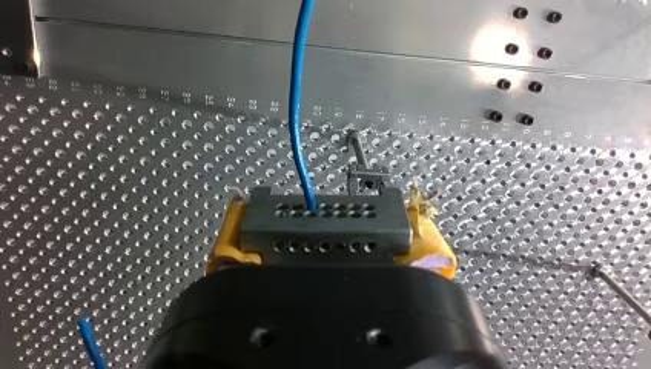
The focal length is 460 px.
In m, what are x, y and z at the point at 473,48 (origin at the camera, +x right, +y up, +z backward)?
(0.133, 0.126, -0.411)

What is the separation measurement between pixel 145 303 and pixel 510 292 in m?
0.401

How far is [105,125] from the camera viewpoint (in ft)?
1.415

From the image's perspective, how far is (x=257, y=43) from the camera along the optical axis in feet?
1.333

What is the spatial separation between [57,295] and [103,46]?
27.7cm

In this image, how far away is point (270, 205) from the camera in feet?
0.404

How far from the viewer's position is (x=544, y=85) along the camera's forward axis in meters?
0.424

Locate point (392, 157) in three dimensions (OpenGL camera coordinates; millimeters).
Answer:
(67, 32, -448)

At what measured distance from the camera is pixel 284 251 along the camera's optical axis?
4.58 inches

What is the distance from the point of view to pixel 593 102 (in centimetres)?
43.0

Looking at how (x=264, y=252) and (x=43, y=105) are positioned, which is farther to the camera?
(x=43, y=105)

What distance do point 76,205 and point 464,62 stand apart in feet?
1.310

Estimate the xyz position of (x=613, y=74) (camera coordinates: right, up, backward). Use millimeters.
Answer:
(264, 105, -421)

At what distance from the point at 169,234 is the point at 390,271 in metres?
0.428

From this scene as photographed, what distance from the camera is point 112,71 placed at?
1.356 feet

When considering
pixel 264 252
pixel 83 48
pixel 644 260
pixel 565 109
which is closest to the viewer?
pixel 264 252

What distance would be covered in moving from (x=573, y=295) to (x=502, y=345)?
0.314 ft

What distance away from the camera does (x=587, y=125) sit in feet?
1.439

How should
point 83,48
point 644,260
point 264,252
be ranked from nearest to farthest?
point 264,252, point 83,48, point 644,260

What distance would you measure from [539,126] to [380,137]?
151 millimetres

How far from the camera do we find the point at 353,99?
1.396 feet

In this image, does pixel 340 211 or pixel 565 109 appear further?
pixel 565 109

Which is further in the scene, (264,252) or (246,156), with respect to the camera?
(246,156)
